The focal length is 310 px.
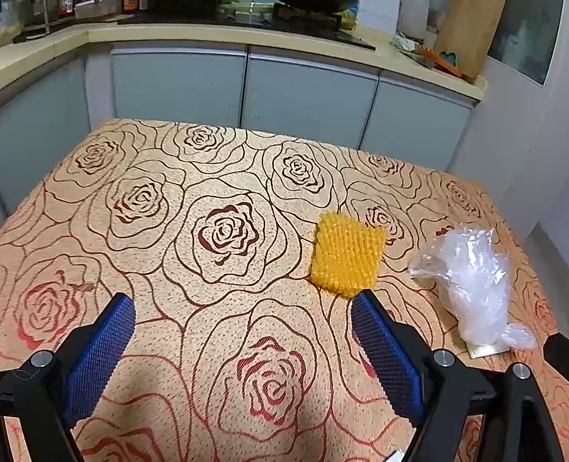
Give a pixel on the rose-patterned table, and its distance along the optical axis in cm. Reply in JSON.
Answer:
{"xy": [195, 166], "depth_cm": 34.3}

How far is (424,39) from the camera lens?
1.01 m

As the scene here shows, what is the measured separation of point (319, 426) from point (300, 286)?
0.11 m

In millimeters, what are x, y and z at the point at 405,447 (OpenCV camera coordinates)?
(90, 150, 163)

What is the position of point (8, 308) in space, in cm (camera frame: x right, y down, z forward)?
(-21.4, 6.7, 16.4)

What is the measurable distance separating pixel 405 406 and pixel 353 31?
1.34 metres

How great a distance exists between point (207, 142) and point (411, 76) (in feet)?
2.18

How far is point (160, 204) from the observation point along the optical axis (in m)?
0.29

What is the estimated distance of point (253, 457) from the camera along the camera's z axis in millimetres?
148

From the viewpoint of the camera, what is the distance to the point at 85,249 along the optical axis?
227 millimetres

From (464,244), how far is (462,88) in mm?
798

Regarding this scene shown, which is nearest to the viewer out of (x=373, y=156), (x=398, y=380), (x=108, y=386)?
(x=398, y=380)

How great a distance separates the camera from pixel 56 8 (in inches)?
21.53

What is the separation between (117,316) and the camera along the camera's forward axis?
0.307ft

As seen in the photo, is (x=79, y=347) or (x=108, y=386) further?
(x=108, y=386)

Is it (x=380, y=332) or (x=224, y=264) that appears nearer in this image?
(x=380, y=332)

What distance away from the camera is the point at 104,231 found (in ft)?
0.81

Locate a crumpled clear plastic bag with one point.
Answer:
(473, 278)

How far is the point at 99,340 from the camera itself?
3.07 inches
